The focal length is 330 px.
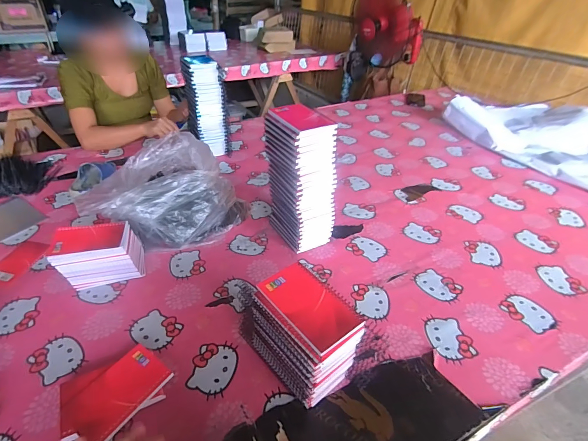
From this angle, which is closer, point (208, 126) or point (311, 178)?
point (311, 178)

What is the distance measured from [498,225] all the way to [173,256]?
817 mm

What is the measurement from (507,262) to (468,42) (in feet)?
5.361

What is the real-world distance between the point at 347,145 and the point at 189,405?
1021mm

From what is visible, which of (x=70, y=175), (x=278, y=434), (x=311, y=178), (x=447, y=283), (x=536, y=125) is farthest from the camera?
(x=536, y=125)

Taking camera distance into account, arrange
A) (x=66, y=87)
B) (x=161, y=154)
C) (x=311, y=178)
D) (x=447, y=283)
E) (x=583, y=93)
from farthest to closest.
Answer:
(x=583, y=93)
(x=66, y=87)
(x=161, y=154)
(x=447, y=283)
(x=311, y=178)

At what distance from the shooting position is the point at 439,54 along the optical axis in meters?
2.015

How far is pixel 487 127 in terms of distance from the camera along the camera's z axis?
1274 millimetres

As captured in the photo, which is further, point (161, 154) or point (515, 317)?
point (161, 154)

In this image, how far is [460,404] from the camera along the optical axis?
52.2cm

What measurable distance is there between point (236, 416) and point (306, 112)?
1.793 ft

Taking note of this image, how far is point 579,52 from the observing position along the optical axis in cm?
158.4

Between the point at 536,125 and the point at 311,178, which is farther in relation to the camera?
the point at 536,125

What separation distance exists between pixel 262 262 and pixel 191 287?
0.163 metres

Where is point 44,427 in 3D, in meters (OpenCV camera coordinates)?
(-0.350, 0.291, 0.428)

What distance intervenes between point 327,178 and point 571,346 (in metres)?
0.517

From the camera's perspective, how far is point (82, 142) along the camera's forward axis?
1089 mm

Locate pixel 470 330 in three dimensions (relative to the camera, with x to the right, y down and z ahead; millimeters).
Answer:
(313, 198, 631)

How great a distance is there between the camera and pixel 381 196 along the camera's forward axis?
0.977 meters

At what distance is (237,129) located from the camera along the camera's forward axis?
4.349ft

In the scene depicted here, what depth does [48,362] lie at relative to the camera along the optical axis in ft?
1.642

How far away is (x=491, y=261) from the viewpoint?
787 mm

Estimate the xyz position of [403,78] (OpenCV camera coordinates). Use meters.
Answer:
(0.705, -0.927, 2.254)
